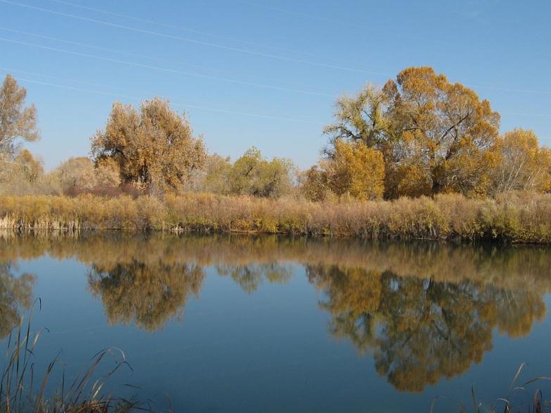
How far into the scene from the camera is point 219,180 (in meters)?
38.7

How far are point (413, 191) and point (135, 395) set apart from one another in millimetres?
24425

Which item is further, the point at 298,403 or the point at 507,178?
the point at 507,178

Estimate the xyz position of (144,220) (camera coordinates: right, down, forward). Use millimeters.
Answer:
(-6161, 676, 25110)

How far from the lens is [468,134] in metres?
28.0

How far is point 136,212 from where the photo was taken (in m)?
24.8

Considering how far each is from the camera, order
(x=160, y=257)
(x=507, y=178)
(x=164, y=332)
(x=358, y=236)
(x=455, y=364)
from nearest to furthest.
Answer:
(x=455, y=364) → (x=164, y=332) → (x=160, y=257) → (x=358, y=236) → (x=507, y=178)

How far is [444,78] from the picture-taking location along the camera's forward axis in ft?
94.9

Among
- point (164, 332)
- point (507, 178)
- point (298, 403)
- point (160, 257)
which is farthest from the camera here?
point (507, 178)

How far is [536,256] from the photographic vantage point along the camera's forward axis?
17273 millimetres

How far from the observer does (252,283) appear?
12575 mm

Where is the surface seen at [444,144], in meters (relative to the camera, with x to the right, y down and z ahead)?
(8.82, -3.24, 28.29)

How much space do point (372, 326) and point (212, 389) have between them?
3578 millimetres

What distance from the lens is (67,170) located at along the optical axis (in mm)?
51435

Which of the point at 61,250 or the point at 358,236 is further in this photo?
the point at 358,236

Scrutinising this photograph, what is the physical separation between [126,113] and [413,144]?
15903 mm

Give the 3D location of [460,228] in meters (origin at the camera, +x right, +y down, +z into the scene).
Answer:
(7.41, 0.89, 21.77)

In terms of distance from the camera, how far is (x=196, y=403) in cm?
544

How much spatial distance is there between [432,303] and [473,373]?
12.9 feet

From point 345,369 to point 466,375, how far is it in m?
1.41

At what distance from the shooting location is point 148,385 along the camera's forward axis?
5.82 metres

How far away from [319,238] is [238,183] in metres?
16.6
